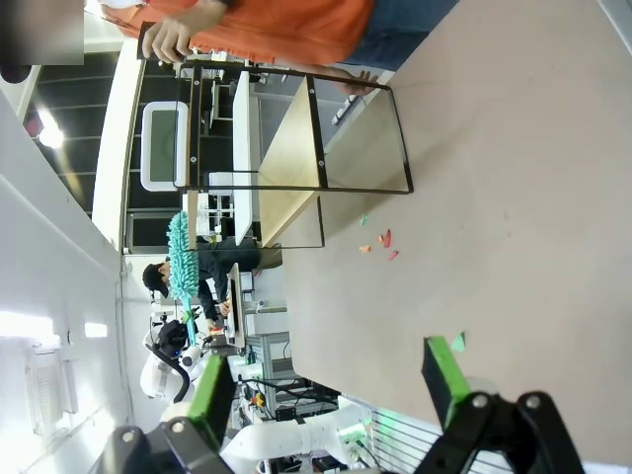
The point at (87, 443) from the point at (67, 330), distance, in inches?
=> I get 47.1 in.
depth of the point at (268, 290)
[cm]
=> The depth is 384.5 cm.
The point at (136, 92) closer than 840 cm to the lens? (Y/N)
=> Y
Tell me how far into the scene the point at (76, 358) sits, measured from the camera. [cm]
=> 290.3 cm from the camera.
